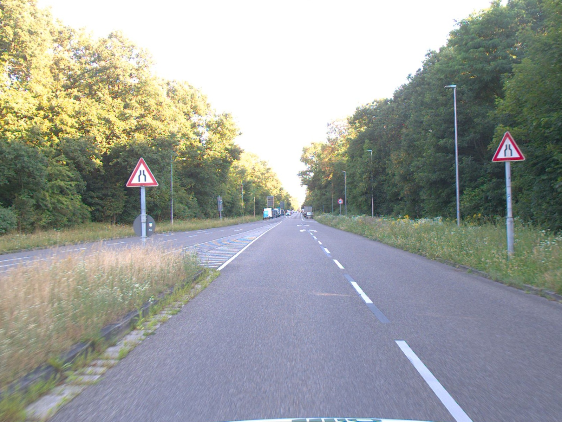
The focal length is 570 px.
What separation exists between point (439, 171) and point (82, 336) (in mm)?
32055

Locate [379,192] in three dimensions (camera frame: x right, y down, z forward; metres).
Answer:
(11.79, -2.04, 67.15)

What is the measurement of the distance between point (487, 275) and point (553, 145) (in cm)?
862

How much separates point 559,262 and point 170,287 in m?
8.10

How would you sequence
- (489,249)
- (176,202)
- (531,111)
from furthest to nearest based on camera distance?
(176,202) → (531,111) → (489,249)

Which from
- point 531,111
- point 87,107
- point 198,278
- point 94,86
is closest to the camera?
point 198,278

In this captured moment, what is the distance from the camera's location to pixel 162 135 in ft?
191

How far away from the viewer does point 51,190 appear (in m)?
45.7

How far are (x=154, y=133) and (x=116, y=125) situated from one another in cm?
390

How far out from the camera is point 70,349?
5.72 meters

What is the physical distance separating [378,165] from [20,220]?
132ft

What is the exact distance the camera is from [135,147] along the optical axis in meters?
53.4

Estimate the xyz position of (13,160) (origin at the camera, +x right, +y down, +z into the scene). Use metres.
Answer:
(-18.58, -3.36, 40.35)

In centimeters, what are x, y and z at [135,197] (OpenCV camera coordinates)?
(-1583, -146, 6270)

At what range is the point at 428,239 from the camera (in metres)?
20.6

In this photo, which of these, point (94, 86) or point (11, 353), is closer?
point (11, 353)

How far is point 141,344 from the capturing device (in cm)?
676

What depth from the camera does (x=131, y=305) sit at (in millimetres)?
8195

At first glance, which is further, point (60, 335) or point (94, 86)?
point (94, 86)

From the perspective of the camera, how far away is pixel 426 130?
137ft

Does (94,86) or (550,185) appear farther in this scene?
(94,86)

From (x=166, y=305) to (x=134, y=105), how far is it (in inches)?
1896

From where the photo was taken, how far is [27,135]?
138 ft
